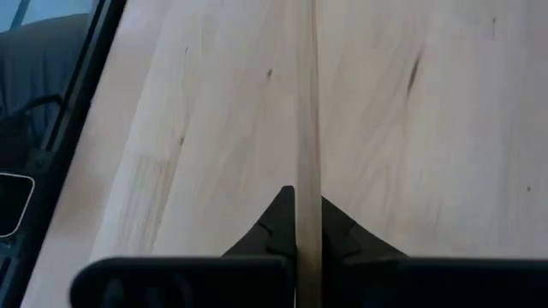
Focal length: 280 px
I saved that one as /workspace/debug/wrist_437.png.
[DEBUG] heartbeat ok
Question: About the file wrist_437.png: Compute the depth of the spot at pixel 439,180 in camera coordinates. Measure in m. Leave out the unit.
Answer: 0.148

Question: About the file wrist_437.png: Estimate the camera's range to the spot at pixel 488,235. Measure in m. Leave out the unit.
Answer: 0.137

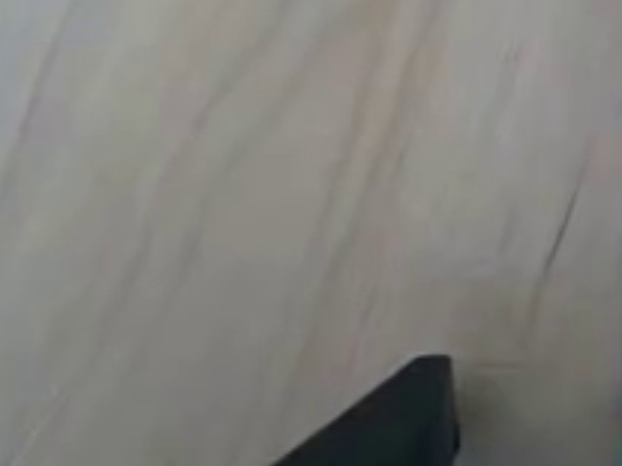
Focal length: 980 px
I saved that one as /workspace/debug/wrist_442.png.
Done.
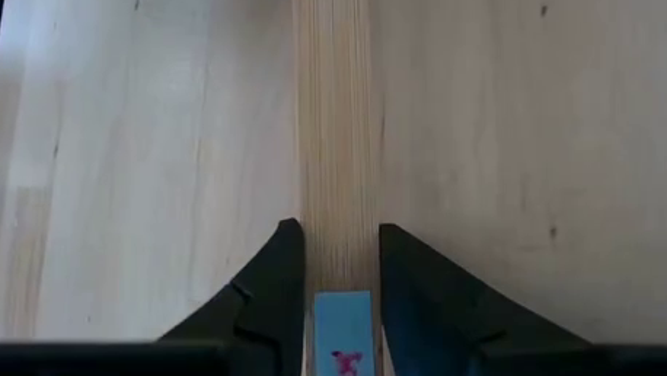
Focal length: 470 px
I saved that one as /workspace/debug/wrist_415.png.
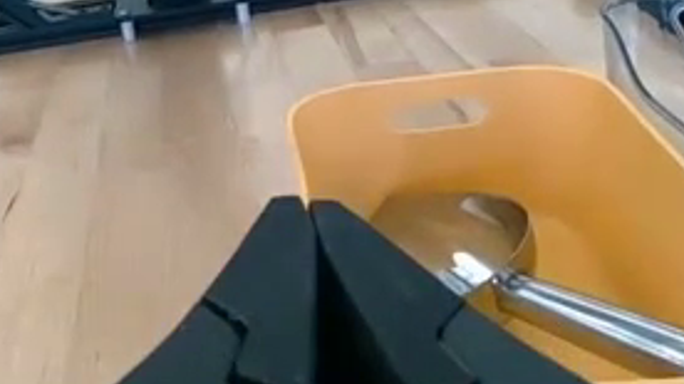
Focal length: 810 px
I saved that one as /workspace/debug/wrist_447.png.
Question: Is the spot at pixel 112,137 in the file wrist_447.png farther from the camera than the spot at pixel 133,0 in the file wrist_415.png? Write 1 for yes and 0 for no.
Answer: 1

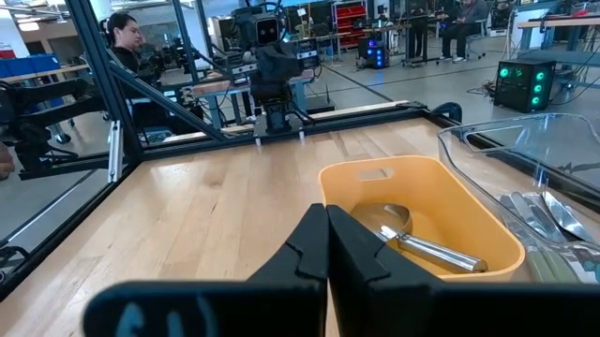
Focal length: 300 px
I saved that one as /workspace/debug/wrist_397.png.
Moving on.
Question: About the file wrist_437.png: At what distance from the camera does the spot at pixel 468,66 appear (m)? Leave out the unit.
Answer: 0.155

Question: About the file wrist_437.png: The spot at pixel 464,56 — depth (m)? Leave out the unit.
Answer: 0.157

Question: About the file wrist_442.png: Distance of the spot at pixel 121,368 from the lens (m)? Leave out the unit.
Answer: 0.113

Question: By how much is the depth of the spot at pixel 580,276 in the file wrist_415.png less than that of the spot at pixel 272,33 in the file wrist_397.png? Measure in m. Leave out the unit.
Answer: 0.493

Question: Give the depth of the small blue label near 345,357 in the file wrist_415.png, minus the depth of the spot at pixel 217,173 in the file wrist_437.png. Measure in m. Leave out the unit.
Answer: -0.088

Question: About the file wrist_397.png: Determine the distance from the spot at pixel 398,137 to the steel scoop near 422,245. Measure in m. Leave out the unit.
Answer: 0.394

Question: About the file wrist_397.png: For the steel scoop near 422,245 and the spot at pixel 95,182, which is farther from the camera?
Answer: spot at pixel 95,182

